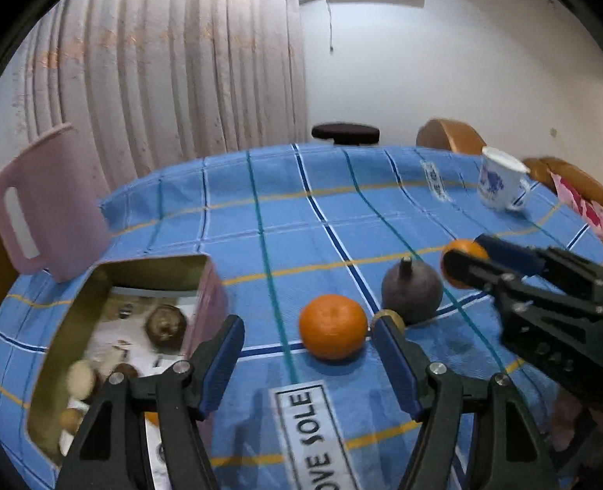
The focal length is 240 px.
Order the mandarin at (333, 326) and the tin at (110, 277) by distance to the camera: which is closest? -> the mandarin
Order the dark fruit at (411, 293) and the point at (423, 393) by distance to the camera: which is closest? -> the point at (423, 393)
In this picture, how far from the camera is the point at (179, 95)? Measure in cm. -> 94.8 cm
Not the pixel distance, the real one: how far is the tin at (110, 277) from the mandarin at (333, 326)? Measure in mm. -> 230 mm
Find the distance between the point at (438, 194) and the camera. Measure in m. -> 0.366 m
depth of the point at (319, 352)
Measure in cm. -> 14.0 cm
